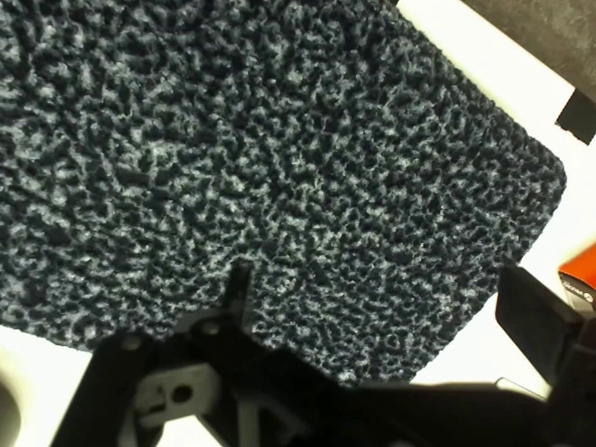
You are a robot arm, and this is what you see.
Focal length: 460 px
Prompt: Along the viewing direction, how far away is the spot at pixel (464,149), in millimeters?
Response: 320 millimeters

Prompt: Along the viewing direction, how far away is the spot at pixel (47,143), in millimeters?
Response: 256 millimeters

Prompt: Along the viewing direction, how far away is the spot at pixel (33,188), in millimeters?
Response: 263 millimeters

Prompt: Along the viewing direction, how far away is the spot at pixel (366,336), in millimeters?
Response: 372 millimeters

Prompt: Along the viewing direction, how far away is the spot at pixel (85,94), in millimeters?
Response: 253 millimeters

